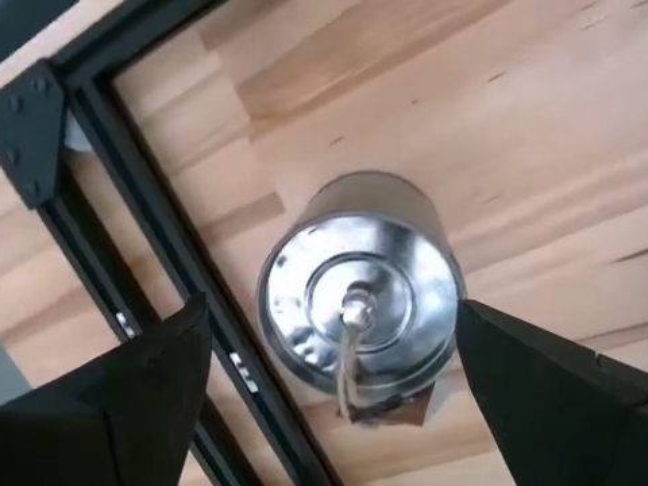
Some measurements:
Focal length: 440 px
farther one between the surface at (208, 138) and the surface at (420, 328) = the surface at (208, 138)
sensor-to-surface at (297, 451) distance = 26.8 cm
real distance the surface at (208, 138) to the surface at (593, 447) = 21.8 cm
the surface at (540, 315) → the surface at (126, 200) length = 23.3 cm
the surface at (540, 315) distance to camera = 23.9 cm
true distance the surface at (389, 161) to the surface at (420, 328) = 10.2 cm
